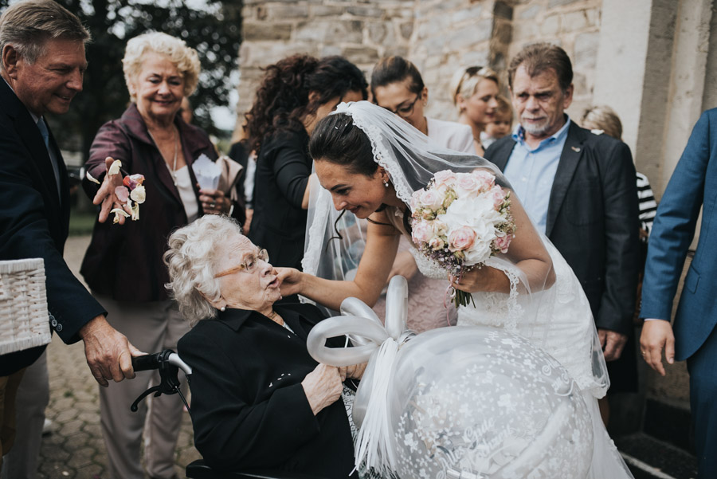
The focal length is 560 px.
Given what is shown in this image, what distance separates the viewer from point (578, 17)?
525 cm

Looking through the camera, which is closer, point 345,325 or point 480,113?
point 345,325

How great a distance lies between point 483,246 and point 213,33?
18036 millimetres

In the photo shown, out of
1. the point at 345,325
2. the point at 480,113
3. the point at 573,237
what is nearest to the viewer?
the point at 345,325

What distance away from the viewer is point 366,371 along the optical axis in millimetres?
2084

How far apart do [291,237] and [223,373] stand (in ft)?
4.12

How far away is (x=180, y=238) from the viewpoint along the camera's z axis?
2.54 metres

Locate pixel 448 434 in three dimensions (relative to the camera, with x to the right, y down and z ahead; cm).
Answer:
(29, 62, 177)

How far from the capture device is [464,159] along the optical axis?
2566mm

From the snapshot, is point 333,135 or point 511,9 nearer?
point 333,135

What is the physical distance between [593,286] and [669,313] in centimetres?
47

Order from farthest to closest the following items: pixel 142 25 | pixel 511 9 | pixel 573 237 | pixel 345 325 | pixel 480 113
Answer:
pixel 142 25 → pixel 511 9 → pixel 480 113 → pixel 573 237 → pixel 345 325

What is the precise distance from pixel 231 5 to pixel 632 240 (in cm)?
1741

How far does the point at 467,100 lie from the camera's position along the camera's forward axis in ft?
15.1

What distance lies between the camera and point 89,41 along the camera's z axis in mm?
2697

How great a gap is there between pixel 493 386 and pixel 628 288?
160 centimetres

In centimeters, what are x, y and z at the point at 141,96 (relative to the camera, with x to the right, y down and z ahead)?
(-130, -86, 335)

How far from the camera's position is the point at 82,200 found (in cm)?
2150

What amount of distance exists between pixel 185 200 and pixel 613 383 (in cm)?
286

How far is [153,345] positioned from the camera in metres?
3.40

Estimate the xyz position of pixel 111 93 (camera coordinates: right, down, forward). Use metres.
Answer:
(-7.97, -4.70, 17.97)

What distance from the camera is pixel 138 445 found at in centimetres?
326
